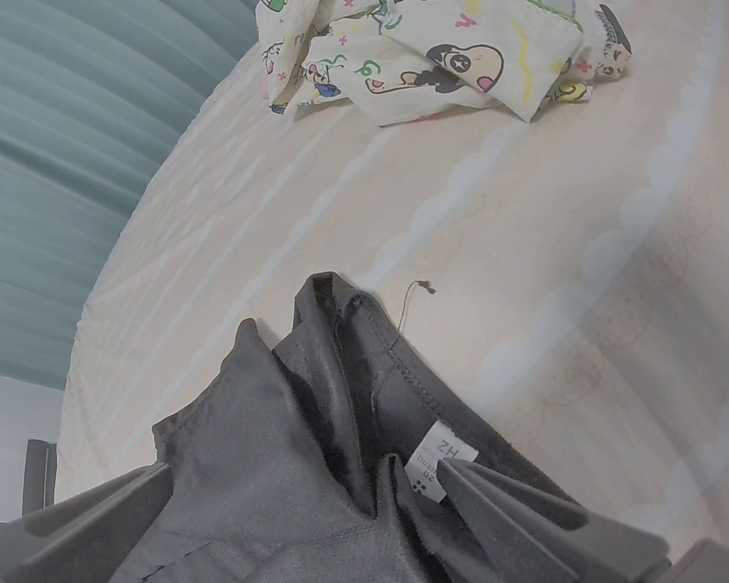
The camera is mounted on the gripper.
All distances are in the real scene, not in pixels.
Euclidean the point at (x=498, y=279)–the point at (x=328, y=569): 14cm.
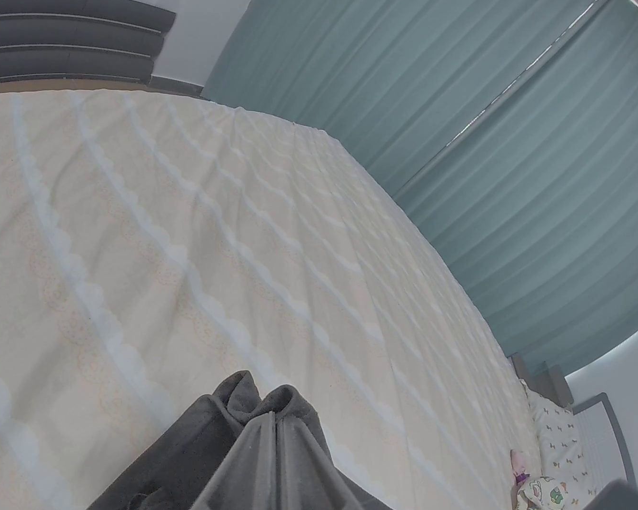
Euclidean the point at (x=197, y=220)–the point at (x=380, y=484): 31cm.
